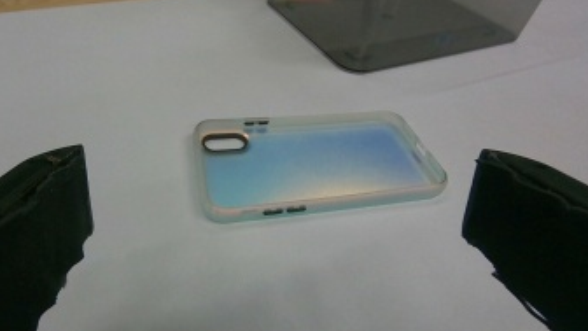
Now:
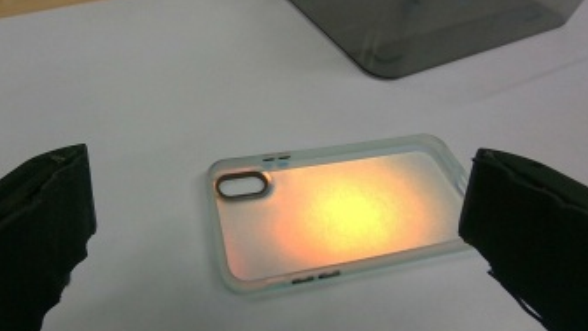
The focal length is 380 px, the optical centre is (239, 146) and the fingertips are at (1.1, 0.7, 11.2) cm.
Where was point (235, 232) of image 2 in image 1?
[216, 175]
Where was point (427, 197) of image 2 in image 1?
[387, 157]
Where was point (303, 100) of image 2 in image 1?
[283, 84]
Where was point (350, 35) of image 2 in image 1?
[328, 39]
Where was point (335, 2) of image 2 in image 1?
[316, 13]
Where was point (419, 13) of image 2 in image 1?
[389, 24]
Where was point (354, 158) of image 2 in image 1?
[324, 128]
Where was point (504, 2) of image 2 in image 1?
[464, 21]
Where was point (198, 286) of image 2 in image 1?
[183, 218]
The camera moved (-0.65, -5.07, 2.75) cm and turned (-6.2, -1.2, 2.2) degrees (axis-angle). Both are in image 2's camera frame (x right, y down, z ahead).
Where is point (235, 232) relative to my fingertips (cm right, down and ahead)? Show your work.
Same point in image 1: (216, 175)
Lens distortion: small
With the camera's turn undone = (216, 175) rotated by (6.2, 1.2, -2.2) degrees = (224, 135)
Disparity in y = 135 − 232 = -97 px
Pixels from centre = 135 − 146 = -11 px
Depth = (focal length × move down − pixels from centre × move ahead) / disparity = (380 × (-5.07) − (-11) × 2.75) / (-97) = (-1926.6 − (-30.25)) / (-97) = -1896.35 / (-97) = 19.6 cm
Right of the camera = (x − centre x) × depth / focal length = (235 − 239) × 19.6 / 380 = -0.2 cm
Down from the camera = (y − centre y) × depth / focal length = (232 − 146) × 19.6 / 380 = 4.4 cm
Offset = (right, down, depth) − fingertips = (-0.2, 4.4, 19.6) − (1.1, 0.7, 11.2) = (-1.3, 3.7, 8.4) cm
If I closed now, would that point be between the fingertips? no
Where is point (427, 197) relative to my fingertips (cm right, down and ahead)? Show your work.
Same point in image 1: (387, 157)
Lens distortion: small
With the camera's turn undone = (387, 157) rotated by (6.2, 1.2, -2.2) degrees = (396, 110)
Disparity in y = 110 − 197 = -87 px
Pixels from centre = 110 − 146 = -36 px
Depth = (focal length × move down − pixels from centre × move ahead) / disparity = (380 × (-5.07) − (-36) × 2.75) / (-87) = (-1926.6 − (-99)) / (-87) = -1827.6 / (-87) = 21.0 cm
Right of the camera = (x − centre x) × depth / focal length = (427 − 239) × 21.0 / 380 = 10.4 cm
Down from the camera = (y − centre y) × depth / focal length = (197 − 146) × 21.0 / 380 = 2.8 cm
Offset = (right, down, depth) − fingertips = (10.4, 2.8, 21.0) − (1.1, 0.7, 11.2) = (9.3, 2.1, 9.8) cm
If I closed now, would that point be between the fingertips? no
